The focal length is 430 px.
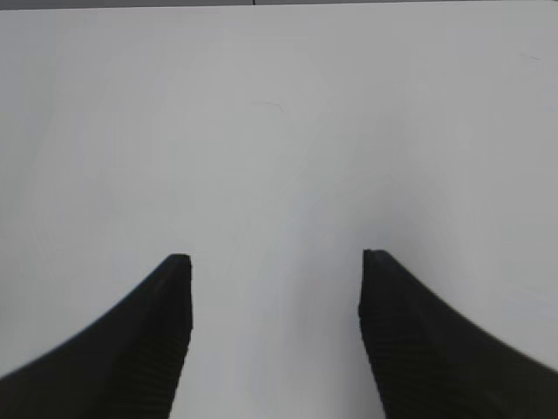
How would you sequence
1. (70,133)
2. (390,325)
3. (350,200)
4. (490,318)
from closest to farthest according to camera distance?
1. (390,325)
2. (490,318)
3. (350,200)
4. (70,133)

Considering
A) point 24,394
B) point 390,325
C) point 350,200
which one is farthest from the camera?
point 350,200

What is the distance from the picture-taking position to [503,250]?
1.088ft

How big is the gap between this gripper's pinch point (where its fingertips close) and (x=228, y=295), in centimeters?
22.5

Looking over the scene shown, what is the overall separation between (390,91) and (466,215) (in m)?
0.143

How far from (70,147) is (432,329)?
0.420 metres

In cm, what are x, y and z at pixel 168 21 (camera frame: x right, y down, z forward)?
(-13.1, -20.1, 50.1)

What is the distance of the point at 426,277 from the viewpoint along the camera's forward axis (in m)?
0.328

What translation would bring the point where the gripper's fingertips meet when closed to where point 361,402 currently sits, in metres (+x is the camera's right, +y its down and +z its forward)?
(0.055, 0.116, 0.170)

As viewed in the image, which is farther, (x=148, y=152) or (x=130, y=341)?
(x=148, y=152)

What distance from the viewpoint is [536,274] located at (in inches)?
12.63

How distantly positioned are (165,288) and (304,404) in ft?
0.776

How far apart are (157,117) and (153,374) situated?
1.228 ft

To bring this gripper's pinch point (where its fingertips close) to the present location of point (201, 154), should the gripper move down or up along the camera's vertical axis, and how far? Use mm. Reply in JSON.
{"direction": "up", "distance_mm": 62}

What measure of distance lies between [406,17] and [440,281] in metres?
0.294

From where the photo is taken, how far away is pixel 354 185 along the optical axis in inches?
14.66

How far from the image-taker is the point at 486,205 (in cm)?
35.1

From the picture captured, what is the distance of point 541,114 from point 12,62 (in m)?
0.554

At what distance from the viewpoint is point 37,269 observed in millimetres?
361

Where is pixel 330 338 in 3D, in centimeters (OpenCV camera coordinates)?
(3.6, 10.5, 31.3)

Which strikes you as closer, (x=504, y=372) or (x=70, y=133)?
(x=504, y=372)

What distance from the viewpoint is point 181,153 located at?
40.7 centimetres

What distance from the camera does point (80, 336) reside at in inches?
3.10

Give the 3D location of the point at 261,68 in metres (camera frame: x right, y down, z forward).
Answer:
(-0.020, -0.132, 0.451)

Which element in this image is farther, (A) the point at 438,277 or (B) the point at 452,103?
(B) the point at 452,103

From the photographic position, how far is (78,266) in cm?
36.0

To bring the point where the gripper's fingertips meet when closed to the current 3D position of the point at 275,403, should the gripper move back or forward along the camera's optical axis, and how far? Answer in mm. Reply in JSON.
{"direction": "forward", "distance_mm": 175}
